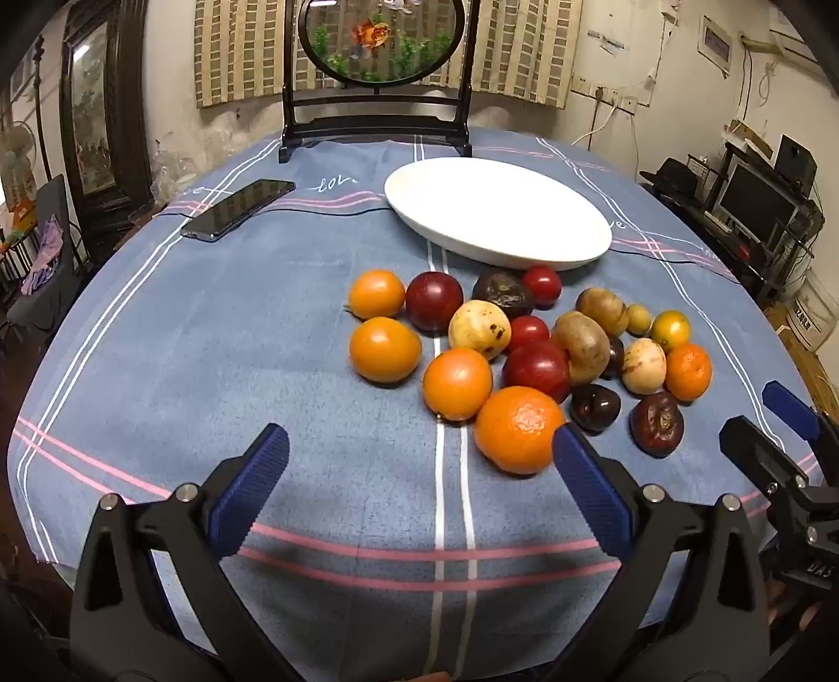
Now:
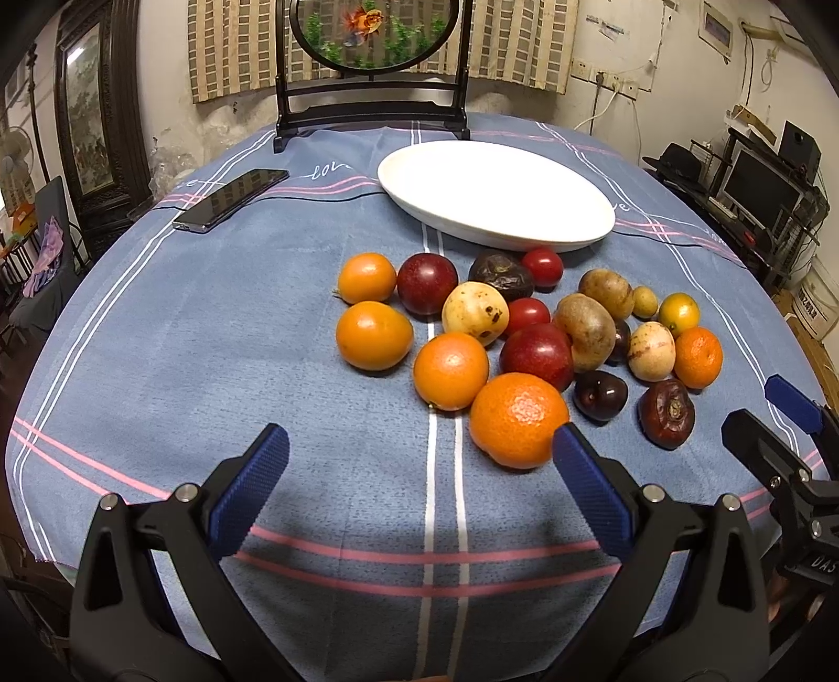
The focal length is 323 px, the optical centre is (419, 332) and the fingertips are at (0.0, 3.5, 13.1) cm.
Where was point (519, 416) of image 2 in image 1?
[522, 425]
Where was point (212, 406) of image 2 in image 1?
[227, 414]
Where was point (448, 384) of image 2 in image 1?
[455, 396]
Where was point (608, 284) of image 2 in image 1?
[603, 302]
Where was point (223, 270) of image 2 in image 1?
[232, 280]
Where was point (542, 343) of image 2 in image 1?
[542, 358]
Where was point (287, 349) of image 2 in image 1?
[300, 360]
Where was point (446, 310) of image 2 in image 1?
[453, 327]
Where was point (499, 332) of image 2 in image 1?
[502, 347]
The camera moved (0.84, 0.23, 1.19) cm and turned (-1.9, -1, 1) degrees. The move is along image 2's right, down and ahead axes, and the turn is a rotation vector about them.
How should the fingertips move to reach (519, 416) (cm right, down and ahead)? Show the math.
Same point in image 1: (522, 425)
Lens distortion: too large to triangulate
Depth ~ 12.2 cm
Right of the camera ~ 4.0 cm
Down from the camera ~ 3.4 cm
Offset = (right, down, depth) - fingertips = (4.0, 3.4, 12.2) - (0.0, 3.5, 13.1) = (4.0, -0.1, -0.9) cm
Between the fingers? maybe
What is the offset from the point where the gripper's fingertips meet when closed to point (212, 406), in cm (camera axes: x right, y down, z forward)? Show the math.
Same point in image 1: (227, 414)
Lens distortion: too large to triangulate
Depth ~ 15.3 cm
Right of the camera ~ -11.8 cm
Down from the camera ~ 4.2 cm
Offset = (right, down, depth) - fingertips = (-11.8, 4.2, 15.3) - (0.0, 3.5, 13.1) = (-11.8, 0.7, 2.2) cm
Between the fingers? no
